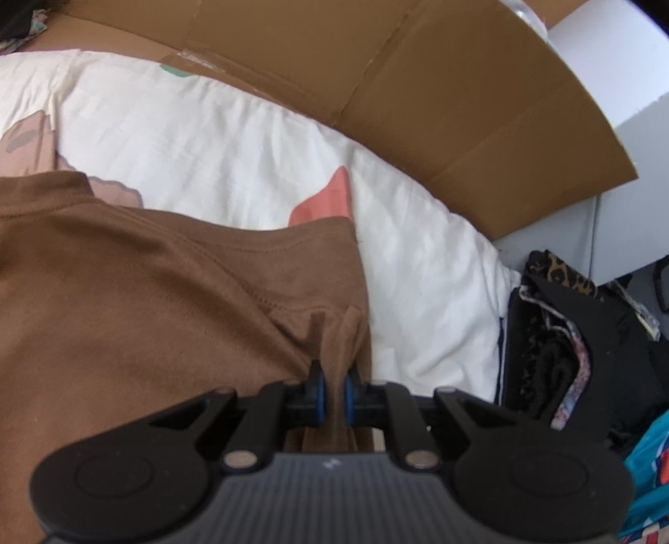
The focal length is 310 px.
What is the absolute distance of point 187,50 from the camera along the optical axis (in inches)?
9.68

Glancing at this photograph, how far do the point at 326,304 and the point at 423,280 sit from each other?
0.115 metres

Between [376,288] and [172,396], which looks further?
[376,288]

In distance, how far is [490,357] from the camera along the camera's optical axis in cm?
24.5

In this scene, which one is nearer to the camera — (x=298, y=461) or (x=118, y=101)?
(x=298, y=461)

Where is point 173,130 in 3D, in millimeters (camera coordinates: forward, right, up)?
(201, -129, 130)

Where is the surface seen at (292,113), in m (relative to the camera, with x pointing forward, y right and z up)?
(0.257, -0.038, 0.169)

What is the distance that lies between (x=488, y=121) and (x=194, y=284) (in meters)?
0.260

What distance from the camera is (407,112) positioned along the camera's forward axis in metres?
0.246

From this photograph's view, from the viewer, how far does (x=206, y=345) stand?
13.5 centimetres

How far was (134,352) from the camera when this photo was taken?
0.403 ft

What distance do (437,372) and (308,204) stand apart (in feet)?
0.541

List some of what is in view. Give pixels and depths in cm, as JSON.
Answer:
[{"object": "white printed bed cover", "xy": [234, 147], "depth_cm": 22.3}, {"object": "brown garment", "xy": [138, 301], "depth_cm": 13.1}]

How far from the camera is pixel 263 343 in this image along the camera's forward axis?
146mm

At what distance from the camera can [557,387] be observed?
170 millimetres

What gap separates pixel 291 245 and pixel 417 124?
0.585 feet

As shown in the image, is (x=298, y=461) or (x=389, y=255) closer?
(x=298, y=461)

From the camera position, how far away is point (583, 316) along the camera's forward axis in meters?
0.197
